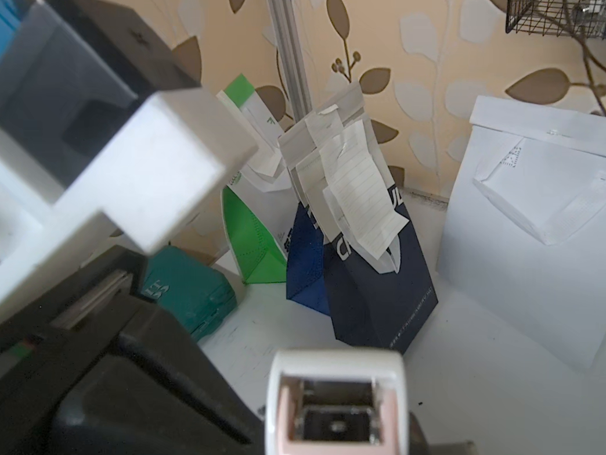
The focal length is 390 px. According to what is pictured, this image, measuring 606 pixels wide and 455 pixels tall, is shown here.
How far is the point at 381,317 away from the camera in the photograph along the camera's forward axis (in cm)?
47.6

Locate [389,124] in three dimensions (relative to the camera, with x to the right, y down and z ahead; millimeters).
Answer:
(170, -188, 744)

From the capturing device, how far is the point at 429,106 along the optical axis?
2.195 ft

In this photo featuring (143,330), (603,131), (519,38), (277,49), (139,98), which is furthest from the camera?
(277,49)

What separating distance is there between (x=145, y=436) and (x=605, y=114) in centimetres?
63.5

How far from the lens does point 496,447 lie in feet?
1.336

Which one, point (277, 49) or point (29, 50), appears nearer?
point (29, 50)

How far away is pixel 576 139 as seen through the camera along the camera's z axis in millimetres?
410

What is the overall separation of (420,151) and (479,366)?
0.391 metres

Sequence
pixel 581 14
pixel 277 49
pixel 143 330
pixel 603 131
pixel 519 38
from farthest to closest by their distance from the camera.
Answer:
pixel 277 49
pixel 519 38
pixel 603 131
pixel 581 14
pixel 143 330

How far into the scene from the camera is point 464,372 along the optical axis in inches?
18.68

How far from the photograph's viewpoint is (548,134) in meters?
0.433

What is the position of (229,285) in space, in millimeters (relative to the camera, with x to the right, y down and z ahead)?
(-113, 84, 628)

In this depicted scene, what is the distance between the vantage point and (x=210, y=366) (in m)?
0.148

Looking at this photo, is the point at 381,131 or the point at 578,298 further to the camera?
the point at 381,131

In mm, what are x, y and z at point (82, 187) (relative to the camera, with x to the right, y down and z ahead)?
(-49, -8, 90)

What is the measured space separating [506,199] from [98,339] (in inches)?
18.60

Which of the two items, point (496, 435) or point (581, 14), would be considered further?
point (496, 435)

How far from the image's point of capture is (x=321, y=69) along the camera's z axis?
78.5 centimetres

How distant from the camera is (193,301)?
23.71 inches

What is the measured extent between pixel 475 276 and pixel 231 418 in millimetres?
470

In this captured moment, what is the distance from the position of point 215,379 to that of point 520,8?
0.435m

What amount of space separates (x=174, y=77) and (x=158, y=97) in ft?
0.057
